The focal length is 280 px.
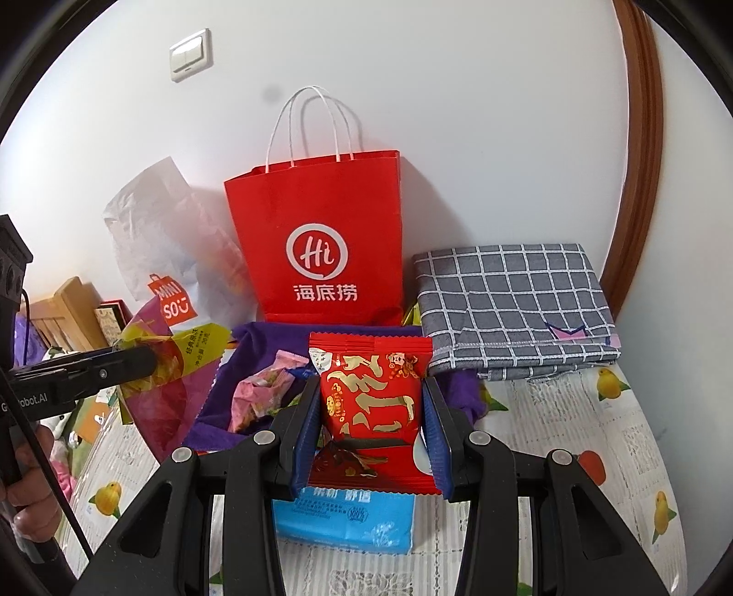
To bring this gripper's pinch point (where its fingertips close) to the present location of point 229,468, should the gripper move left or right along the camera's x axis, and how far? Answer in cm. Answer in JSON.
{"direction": "left", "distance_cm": 3.9}

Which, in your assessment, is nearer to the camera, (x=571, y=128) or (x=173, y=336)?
(x=173, y=336)

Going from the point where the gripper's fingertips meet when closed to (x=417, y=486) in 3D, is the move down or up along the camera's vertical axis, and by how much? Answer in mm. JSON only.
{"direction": "down", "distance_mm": 31}

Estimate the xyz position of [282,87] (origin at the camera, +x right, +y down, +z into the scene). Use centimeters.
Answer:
(-13.4, -33.6, 30.8)

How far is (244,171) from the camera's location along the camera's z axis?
1.291 ft

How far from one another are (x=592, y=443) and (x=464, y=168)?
1.434 ft

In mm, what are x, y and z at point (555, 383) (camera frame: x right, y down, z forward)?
(267, 105, 339)

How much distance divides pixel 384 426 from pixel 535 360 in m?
0.311

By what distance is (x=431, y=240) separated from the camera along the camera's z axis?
0.469m

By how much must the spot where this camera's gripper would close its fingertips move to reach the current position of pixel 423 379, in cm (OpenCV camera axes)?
(2.0, -0.8, -1.4)

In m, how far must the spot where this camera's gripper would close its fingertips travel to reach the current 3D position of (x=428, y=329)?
0.257

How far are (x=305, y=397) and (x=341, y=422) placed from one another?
0.016 meters

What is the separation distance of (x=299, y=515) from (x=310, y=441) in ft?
0.556

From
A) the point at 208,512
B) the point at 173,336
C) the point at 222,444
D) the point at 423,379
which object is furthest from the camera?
the point at 222,444

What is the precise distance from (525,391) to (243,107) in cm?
59.7

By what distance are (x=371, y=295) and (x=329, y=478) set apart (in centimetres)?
31.7

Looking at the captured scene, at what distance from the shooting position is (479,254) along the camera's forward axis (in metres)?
0.452

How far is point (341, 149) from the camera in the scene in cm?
37.6

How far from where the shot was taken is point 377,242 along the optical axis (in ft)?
1.151

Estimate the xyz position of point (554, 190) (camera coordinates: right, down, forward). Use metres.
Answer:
(0.317, -0.211, 0.383)

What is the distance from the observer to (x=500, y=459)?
6.5cm

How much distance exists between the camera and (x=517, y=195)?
0.402 metres

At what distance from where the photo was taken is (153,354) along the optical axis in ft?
0.418

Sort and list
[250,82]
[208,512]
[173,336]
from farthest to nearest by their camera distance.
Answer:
[250,82] → [173,336] → [208,512]

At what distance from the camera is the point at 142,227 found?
0.926ft

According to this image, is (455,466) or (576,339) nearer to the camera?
(455,466)
